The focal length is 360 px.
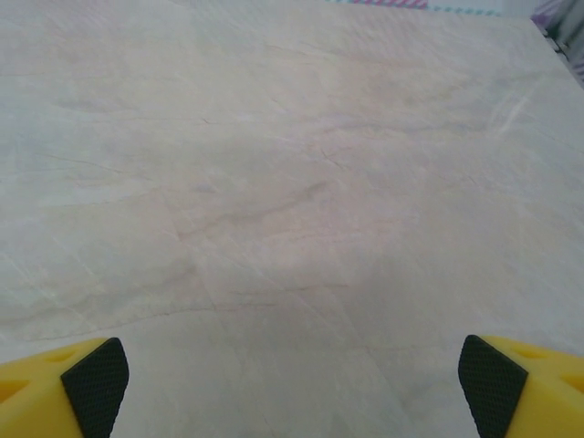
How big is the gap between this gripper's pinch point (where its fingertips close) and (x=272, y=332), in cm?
8.3

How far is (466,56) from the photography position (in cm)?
33.0

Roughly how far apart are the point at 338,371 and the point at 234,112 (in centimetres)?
18.4

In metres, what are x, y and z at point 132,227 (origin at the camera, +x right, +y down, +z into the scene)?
(-0.086, 0.004, 0.198)

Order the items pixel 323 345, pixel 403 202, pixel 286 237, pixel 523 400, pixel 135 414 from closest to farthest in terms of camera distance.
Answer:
pixel 523 400
pixel 135 414
pixel 323 345
pixel 286 237
pixel 403 202

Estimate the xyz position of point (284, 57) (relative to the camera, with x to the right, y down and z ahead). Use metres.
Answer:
(-0.003, -0.136, 0.299)

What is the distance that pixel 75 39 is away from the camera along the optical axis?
0.943 feet

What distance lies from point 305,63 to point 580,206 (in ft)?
0.74

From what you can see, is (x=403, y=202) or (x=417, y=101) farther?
(x=417, y=101)

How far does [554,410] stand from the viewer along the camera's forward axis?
0.06m

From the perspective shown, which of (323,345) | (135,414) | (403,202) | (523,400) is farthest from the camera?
(403,202)

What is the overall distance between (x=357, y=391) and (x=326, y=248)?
0.243ft

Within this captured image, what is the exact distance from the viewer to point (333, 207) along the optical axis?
8.59 inches

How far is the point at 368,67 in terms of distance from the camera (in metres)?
0.30

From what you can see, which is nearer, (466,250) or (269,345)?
(269,345)

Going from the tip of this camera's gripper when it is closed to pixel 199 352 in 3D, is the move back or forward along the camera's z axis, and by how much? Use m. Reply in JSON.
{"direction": "forward", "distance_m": 0.072}

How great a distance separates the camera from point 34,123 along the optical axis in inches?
9.18

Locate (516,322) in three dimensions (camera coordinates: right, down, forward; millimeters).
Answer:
(120, 54, 187)

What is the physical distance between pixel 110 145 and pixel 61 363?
0.605 feet

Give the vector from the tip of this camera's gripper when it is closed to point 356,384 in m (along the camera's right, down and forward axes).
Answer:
(0.030, 0.040, 0.070)

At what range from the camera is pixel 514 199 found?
0.774 feet

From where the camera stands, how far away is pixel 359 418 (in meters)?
0.16

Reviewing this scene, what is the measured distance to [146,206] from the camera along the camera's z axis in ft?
0.68

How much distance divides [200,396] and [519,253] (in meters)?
0.19

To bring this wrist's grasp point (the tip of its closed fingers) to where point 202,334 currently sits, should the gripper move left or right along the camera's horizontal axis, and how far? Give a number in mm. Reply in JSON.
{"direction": "left", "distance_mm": 42}

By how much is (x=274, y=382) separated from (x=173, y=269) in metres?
0.08

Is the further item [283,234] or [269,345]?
[283,234]
